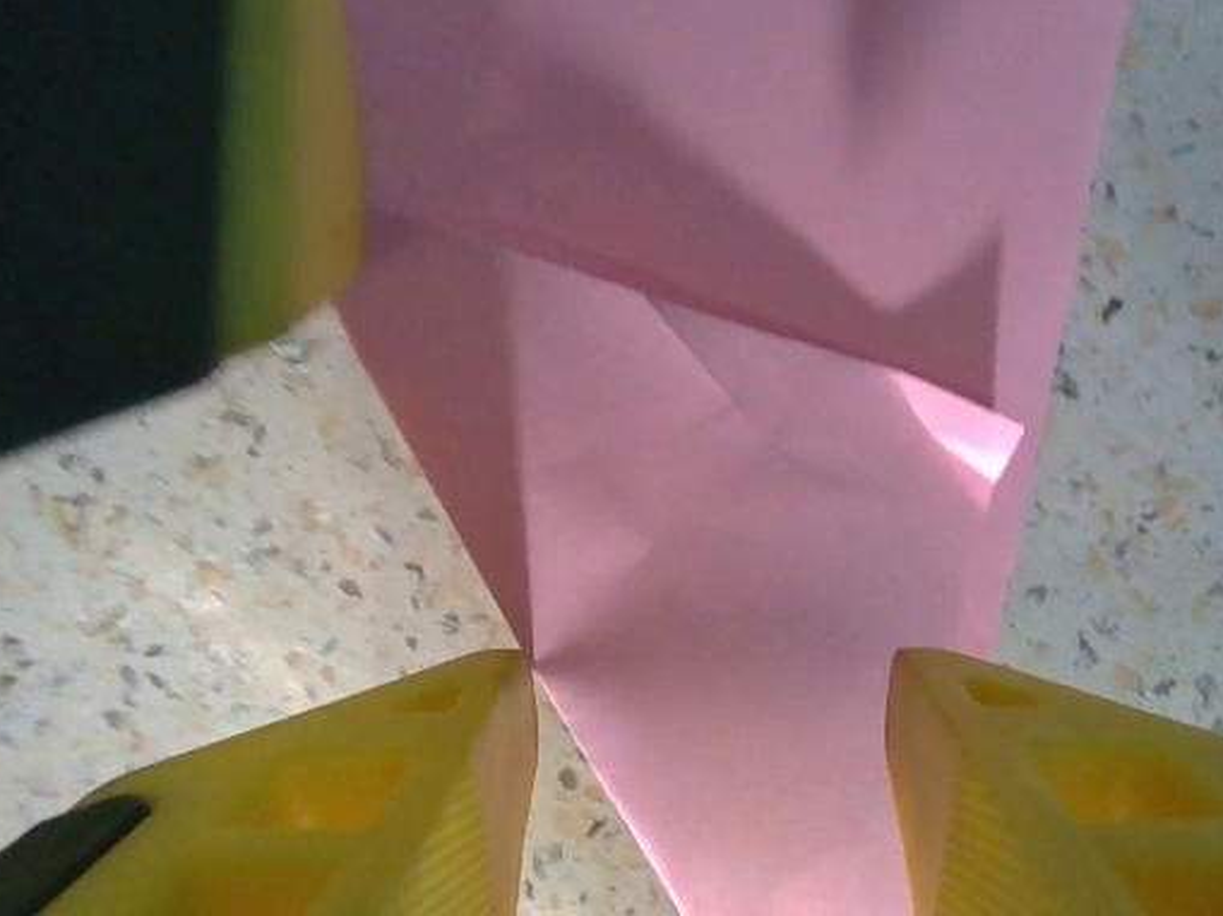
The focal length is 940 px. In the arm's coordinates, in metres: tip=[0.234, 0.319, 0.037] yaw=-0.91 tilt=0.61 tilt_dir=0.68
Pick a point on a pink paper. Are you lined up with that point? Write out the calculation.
Pink paper: pixel (736, 49)
Going straight down, the gripper lands at: (711, 652)
Offset right in the picture ≈ 0.005 m
Offset up in the picture ≈ 0.078 m
Picture right, in the arm's axes = (cos(yaw), sin(yaw)) = (cos(-0.91), sin(-0.91)) = (0.614, -0.790)
Picture up, in the arm's axes = (-sin(yaw), cos(yaw)) = (0.790, 0.614)
Move = offset right * picture right + offset up * picture up = 0.005 * (0.614, -0.790) + 0.078 * (0.790, 0.614) = (0.065, 0.044) m
New position = tip + move = (0.234, 0.319) + (0.065, 0.044) = (0.299, 0.363) m
Length of the move = sqrt(0.065^2 + 0.044^2) = 0.078 m
Lined up (within 0.02 m)? 0.078 >= 0.02, so no
